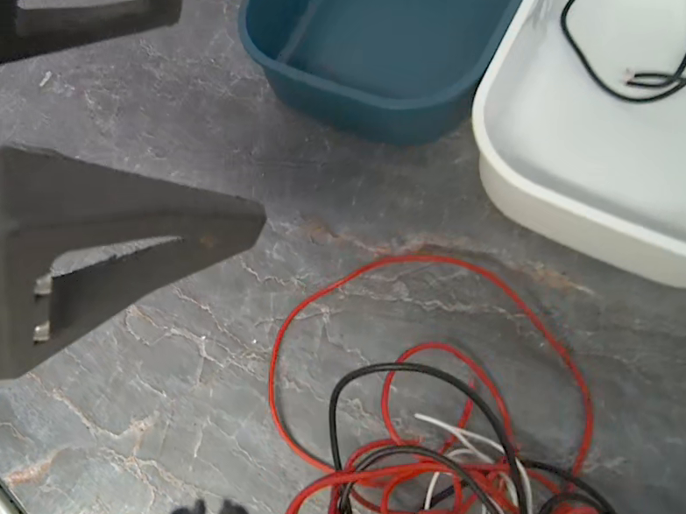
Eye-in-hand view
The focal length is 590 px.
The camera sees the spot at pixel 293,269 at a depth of 0.39 m.
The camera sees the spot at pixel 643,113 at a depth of 0.41 m.
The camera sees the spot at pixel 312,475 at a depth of 0.35 m.
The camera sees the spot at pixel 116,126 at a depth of 0.44 m.
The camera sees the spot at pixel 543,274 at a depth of 0.38 m.
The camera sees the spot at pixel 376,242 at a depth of 0.39 m.
